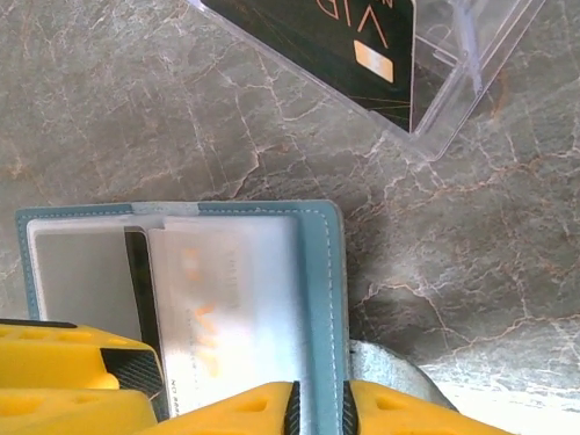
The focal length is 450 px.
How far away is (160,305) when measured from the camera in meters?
0.168

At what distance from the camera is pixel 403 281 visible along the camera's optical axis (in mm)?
134

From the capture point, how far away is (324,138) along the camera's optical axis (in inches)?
5.60

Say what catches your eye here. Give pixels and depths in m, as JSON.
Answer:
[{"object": "holder", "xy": [324, 269], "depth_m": 0.131}, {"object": "black card", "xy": [304, 8], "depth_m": 0.106}, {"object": "stand", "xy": [490, 26], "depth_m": 0.113}]

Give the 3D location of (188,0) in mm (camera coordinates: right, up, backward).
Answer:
(-35, 76, -163)

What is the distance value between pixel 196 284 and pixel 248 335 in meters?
0.026

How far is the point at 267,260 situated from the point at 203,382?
5.7 cm

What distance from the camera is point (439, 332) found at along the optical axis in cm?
13.0

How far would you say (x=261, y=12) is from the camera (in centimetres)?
12.4

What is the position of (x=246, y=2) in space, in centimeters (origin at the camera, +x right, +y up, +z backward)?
(-1.2, 5.9, -12.6)

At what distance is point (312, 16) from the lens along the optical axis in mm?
106

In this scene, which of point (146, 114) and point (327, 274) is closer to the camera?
point (327, 274)

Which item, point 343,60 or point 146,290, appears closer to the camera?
point 343,60

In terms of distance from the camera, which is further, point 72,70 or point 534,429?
point 72,70

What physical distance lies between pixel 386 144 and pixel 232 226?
5.3 cm

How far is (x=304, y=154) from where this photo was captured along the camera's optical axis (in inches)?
5.76

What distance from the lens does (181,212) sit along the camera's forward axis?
0.162 m

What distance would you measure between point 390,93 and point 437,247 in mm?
47
